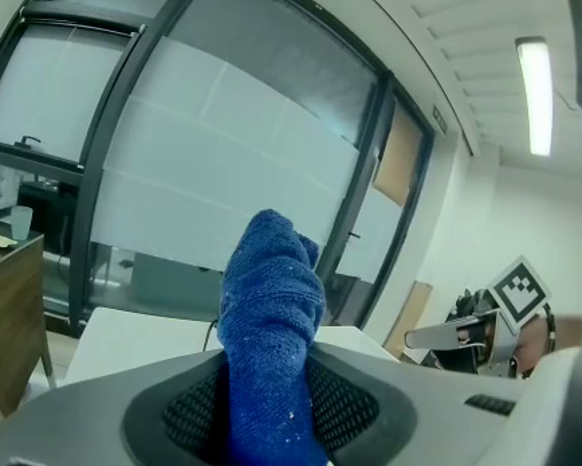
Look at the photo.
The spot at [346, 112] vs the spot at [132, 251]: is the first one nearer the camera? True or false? False.
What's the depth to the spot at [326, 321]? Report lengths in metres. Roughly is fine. 1.8 m.
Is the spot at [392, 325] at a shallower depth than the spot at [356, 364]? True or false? False.
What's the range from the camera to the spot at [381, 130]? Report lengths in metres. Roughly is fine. 1.6 m.
